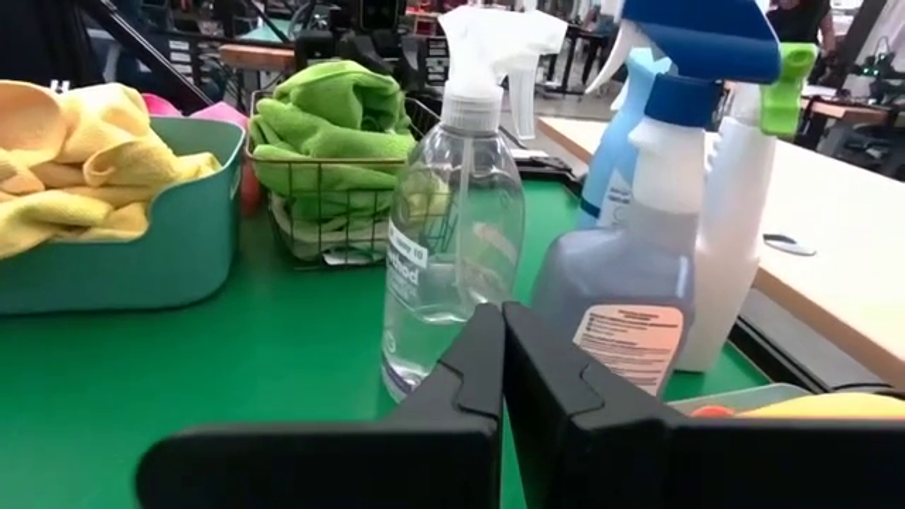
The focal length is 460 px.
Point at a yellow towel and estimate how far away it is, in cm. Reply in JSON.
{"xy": [89, 164], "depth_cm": 32.0}
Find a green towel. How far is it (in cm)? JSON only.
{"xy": [331, 118], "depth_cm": 41.3}
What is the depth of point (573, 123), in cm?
115.9
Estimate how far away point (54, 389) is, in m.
0.305
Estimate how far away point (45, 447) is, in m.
0.270
